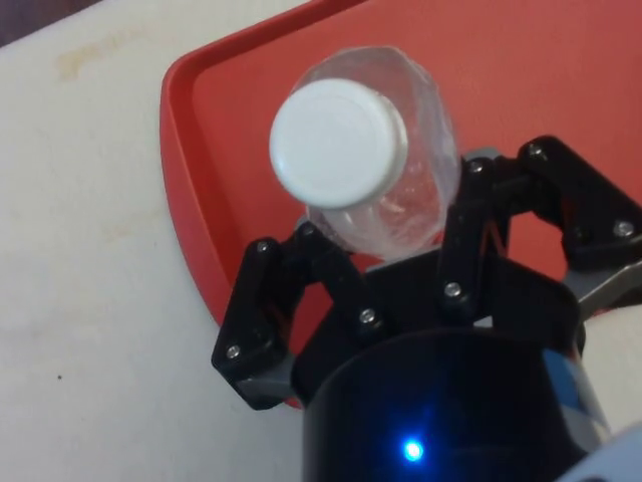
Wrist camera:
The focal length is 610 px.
(1) So how far away from us is point (210, 127) in this picture? Roughly is fine.
Solution: 0.43 metres
(2) Estimate the true distance between point (510, 50) and the tray located at (562, 60). Roughly is fine.
Solution: 0.03 metres
(3) Report the depth value at the tray located at (562, 60). Roughly is fine.
Solution: 0.41 metres
